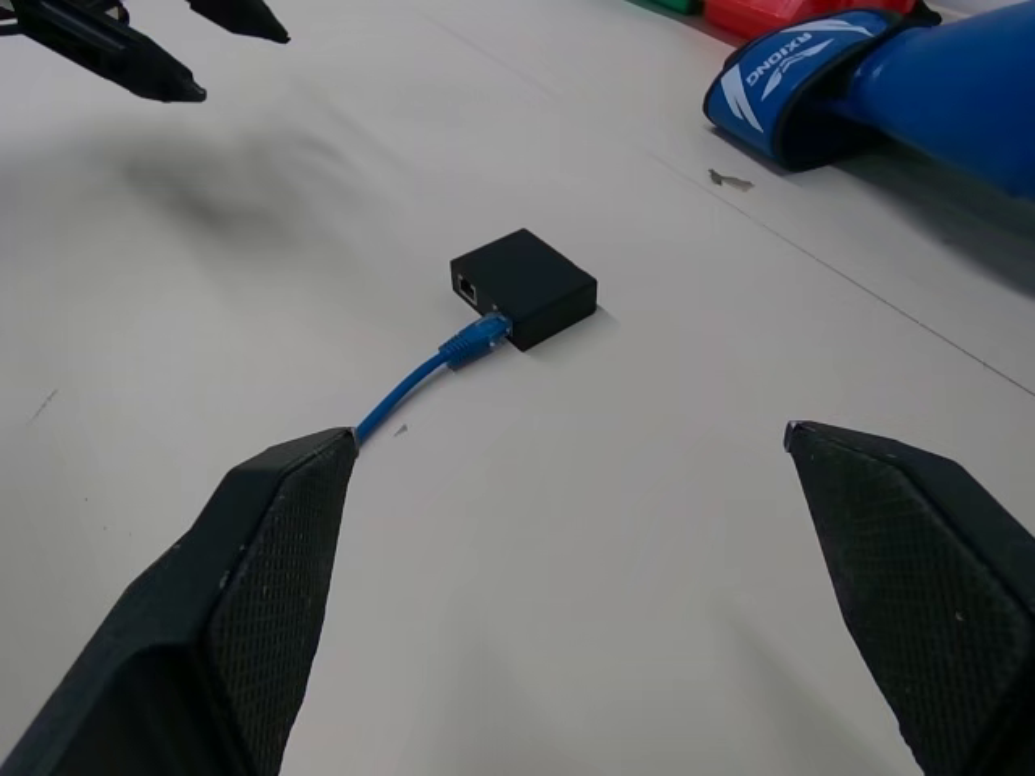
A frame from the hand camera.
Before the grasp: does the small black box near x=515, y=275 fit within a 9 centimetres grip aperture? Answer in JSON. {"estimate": true}
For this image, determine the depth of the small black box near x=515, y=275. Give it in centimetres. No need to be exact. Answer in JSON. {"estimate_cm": 29}
